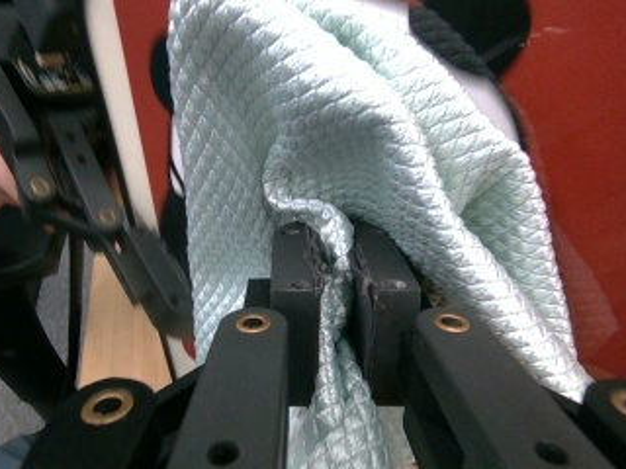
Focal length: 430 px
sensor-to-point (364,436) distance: 3.0 inches
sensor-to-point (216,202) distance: 3.5 inches
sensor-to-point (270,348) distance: 2.6 inches
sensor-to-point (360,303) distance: 3.3 inches
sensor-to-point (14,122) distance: 5.3 inches
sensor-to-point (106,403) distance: 2.2 inches
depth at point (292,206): 3.5 inches
